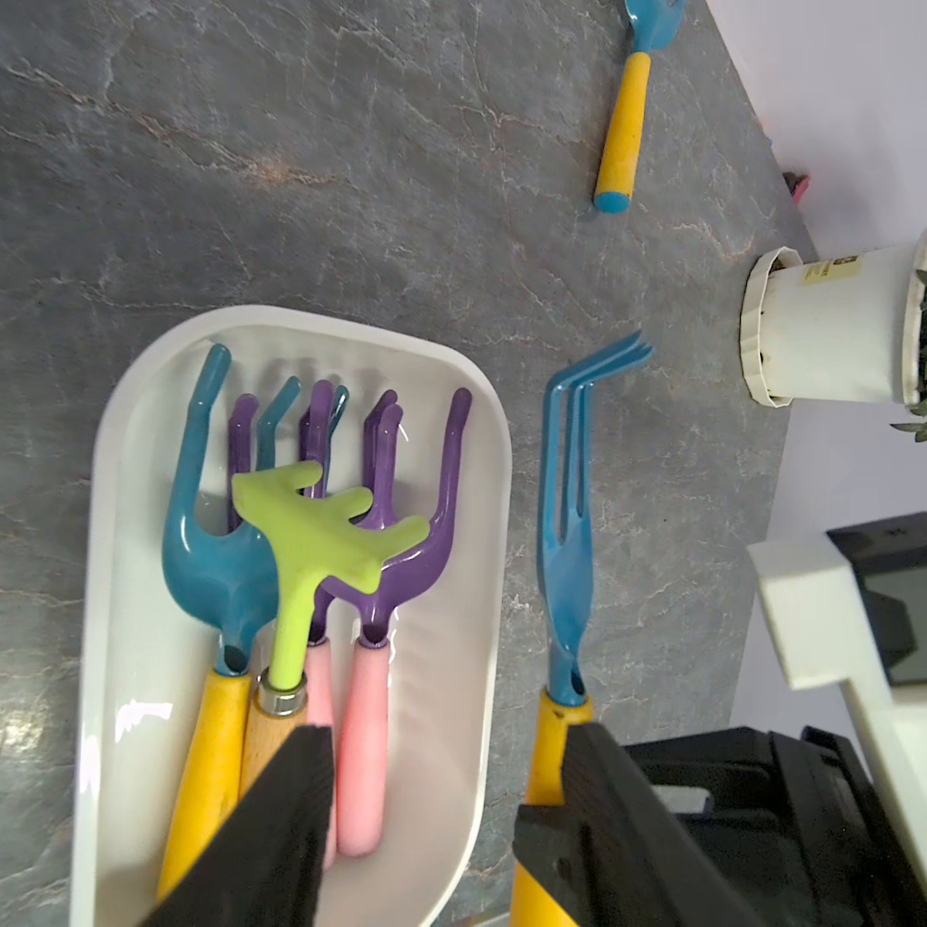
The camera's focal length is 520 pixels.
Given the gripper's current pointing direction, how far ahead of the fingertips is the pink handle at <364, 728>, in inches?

4.1 inches.

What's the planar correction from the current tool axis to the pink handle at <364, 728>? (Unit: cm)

Left: 3.6 centimeters and down: 13.1 centimeters.

